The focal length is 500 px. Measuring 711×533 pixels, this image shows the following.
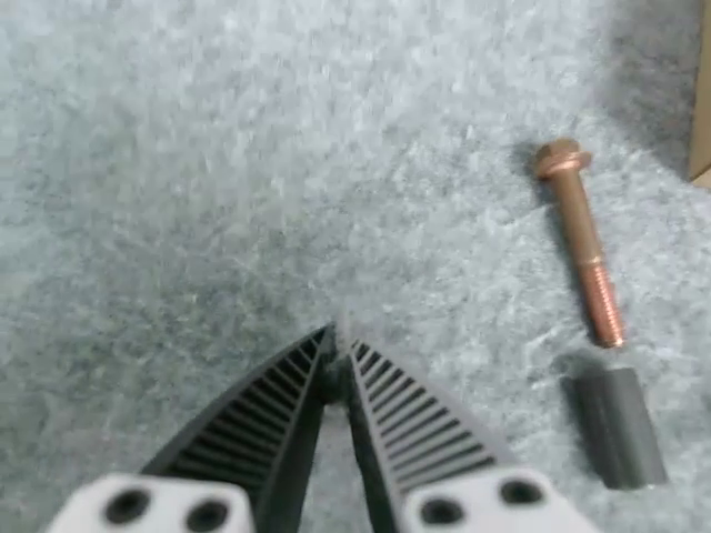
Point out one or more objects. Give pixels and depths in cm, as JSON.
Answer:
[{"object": "copper bolt", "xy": [578, 238], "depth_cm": 17.3}, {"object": "dark sleeve", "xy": [618, 426], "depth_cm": 14.8}]

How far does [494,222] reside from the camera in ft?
0.595

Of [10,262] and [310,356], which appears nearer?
[310,356]

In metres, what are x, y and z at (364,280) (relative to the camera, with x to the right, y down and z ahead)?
(0.003, 0.005, 0.174)

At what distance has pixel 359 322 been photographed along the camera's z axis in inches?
6.67

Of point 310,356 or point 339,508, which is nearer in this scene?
point 310,356

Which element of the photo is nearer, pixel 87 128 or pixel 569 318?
pixel 569 318

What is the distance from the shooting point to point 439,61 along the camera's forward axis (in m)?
0.205

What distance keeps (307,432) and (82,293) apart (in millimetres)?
110

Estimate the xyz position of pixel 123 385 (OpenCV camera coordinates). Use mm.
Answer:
(-75, 39, 163)

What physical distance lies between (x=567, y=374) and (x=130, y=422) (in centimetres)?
14.1

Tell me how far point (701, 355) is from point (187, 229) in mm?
180

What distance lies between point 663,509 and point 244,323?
0.467ft

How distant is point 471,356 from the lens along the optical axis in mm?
166

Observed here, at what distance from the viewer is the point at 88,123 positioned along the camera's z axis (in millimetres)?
196

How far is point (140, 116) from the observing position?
19.7cm

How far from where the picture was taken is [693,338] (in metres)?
0.167

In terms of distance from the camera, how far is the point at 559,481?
0.154 meters
